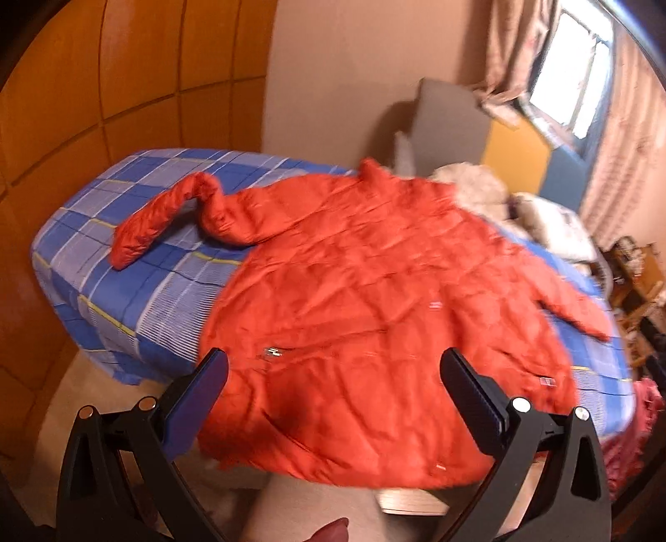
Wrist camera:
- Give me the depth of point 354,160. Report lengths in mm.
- Approx. 1494 millimetres.
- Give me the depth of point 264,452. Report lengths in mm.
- Approx. 187 millimetres.
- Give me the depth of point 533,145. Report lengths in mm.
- Approx. 823 millimetres.
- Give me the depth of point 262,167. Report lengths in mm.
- Approx. 579 millimetres.
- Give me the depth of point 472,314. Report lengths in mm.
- Approx. 285 millimetres.
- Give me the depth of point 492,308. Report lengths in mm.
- Approx. 298 millimetres.
